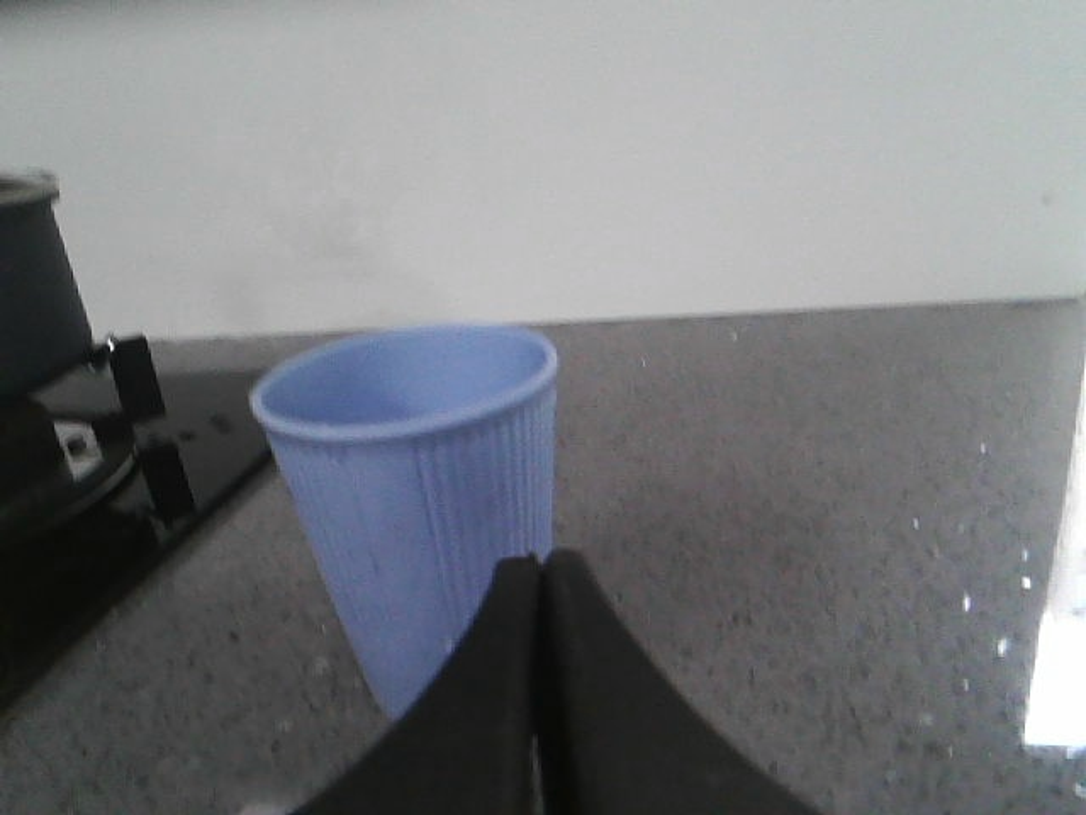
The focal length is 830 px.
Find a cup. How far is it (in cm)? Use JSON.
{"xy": [413, 437], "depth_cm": 20.2}
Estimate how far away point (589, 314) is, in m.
0.60
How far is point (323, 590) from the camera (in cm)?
32.1
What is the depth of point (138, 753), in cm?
24.9
